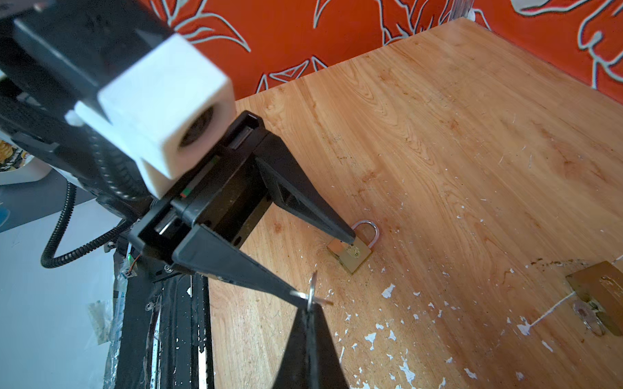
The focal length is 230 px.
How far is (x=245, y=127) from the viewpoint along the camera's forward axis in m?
0.154

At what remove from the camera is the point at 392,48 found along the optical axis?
0.559 m

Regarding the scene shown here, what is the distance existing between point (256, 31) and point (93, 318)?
22.45 inches

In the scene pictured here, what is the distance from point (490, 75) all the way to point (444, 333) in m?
0.469

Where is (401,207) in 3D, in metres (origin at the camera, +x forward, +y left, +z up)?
(0.347, -0.134, -0.017)

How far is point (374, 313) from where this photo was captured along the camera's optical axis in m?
0.284

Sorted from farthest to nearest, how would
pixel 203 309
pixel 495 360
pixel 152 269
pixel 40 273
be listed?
pixel 40 273, pixel 152 269, pixel 203 309, pixel 495 360

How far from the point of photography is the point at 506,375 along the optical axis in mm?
240

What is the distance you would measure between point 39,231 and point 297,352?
630 mm

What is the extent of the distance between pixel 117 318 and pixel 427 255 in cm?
43.7

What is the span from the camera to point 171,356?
29.6 centimetres

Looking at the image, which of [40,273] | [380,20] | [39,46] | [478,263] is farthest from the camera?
[380,20]

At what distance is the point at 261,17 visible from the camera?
485 mm

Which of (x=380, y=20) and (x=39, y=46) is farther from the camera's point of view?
(x=380, y=20)

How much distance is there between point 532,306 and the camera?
0.265m

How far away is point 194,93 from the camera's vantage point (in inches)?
2.76

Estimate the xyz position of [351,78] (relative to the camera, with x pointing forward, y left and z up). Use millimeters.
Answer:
(521, -92, 251)

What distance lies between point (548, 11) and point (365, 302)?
2.079 feet

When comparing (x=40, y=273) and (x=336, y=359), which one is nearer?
(x=336, y=359)

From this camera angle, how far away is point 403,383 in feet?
0.817

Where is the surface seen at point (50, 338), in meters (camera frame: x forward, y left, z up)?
(0.327, 0.369, -0.190)

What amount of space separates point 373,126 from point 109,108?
42.8 centimetres

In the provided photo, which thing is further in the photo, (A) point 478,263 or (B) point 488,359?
(A) point 478,263
